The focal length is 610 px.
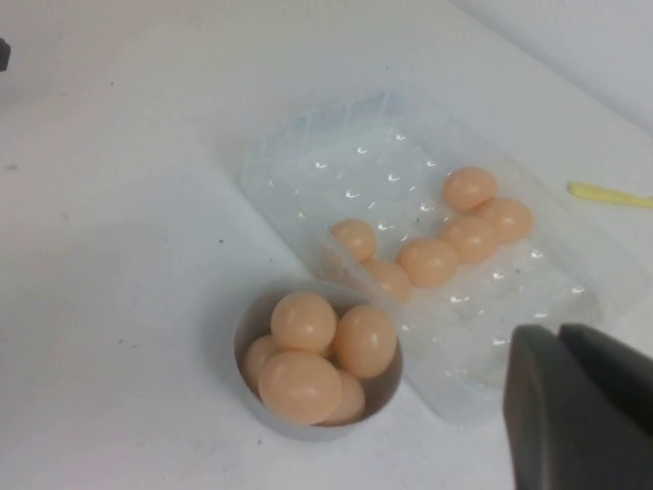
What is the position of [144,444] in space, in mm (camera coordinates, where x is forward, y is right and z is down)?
(404, -113, 125)

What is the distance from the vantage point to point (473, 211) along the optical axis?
23.32 inches

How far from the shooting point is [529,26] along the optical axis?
84.2 cm

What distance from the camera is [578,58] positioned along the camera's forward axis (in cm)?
80.6

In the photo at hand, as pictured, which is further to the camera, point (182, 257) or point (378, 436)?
point (182, 257)

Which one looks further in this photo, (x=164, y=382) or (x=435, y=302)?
(x=435, y=302)

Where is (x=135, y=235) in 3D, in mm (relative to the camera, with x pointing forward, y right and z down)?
(521, -154, -14)

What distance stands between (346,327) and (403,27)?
550mm

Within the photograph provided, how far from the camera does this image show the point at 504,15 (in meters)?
0.86

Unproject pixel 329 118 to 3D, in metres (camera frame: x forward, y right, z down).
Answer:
(0.636, 0.011, -0.137)

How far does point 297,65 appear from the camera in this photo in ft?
2.41

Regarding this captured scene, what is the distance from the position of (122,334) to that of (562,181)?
47.3cm

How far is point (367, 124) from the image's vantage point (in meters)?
0.67

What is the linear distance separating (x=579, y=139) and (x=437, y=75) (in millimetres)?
184

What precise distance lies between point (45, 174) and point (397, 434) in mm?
376

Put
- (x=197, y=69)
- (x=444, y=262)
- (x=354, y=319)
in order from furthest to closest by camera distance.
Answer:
(x=197, y=69), (x=444, y=262), (x=354, y=319)

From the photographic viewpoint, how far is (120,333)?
0.46 meters

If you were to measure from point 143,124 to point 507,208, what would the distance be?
363 millimetres

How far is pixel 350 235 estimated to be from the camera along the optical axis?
19.92 inches

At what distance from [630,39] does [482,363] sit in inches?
19.70

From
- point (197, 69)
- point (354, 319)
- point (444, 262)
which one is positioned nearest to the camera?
point (354, 319)

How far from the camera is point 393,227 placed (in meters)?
0.57

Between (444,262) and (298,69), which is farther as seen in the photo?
(298,69)
